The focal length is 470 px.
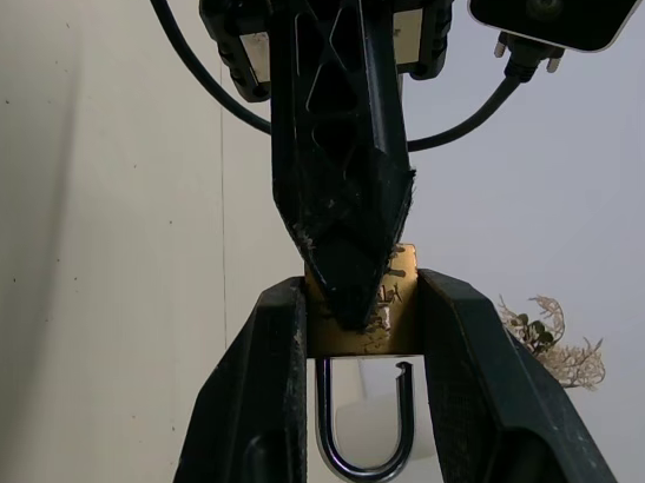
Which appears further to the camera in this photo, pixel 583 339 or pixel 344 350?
pixel 583 339

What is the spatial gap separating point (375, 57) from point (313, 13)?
0.016 meters

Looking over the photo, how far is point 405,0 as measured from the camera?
106 mm

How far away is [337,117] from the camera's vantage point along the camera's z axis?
89 millimetres

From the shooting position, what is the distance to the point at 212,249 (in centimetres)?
35.0

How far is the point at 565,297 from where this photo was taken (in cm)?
65.1

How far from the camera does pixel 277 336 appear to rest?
73mm

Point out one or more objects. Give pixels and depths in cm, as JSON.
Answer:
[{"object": "thin silvery arched shackle", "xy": [367, 476], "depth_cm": 10.5}, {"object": "small squarish yellow-brass padlock", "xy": [401, 317], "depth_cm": 9.1}]

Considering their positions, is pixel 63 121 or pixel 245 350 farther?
pixel 63 121

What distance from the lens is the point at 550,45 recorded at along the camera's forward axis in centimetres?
13.7

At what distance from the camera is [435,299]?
8.6cm

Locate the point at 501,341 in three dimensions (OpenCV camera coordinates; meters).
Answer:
(0.027, 0.015, 0.070)

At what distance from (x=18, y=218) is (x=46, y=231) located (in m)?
0.015

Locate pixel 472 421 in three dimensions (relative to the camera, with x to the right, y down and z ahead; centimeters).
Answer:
(2.1, 2.5, 6.5)

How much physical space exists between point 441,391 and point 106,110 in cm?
26.6

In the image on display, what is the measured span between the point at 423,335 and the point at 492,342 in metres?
0.022

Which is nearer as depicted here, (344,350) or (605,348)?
(344,350)

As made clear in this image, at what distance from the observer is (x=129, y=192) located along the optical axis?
0.273 metres
